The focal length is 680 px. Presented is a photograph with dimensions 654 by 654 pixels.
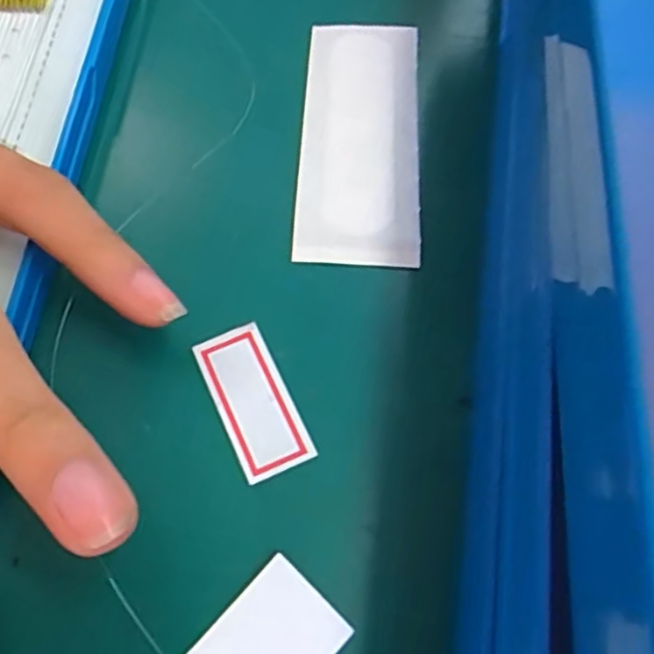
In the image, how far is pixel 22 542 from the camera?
128 millimetres

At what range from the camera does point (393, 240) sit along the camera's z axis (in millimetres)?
162

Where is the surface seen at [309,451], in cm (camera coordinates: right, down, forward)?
(-0.4, 2.5, 13.8)

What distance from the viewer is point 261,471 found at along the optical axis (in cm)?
13.6

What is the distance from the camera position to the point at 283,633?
0.400 ft

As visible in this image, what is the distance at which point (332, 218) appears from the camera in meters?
0.16

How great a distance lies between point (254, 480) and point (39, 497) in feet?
0.14

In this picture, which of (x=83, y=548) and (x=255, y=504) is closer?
(x=83, y=548)

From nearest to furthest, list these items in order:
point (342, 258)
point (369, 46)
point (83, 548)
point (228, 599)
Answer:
point (83, 548) → point (228, 599) → point (342, 258) → point (369, 46)

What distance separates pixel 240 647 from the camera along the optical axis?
0.398ft

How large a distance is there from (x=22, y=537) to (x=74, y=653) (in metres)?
0.02

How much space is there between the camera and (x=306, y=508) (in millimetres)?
133

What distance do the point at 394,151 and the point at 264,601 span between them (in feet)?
0.37

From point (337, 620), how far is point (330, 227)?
0.286 feet

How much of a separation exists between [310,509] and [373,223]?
7.0 centimetres

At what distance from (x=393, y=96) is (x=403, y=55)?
0.02m

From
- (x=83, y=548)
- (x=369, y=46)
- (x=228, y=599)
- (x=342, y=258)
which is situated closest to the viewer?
(x=83, y=548)

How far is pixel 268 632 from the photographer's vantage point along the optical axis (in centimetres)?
12.2

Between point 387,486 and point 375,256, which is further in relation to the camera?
point 375,256

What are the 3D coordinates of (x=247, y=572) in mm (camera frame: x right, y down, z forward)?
(-15, 46, 126)

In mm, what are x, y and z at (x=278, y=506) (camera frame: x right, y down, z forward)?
(-10, 35, 132)

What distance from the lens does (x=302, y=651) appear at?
120mm
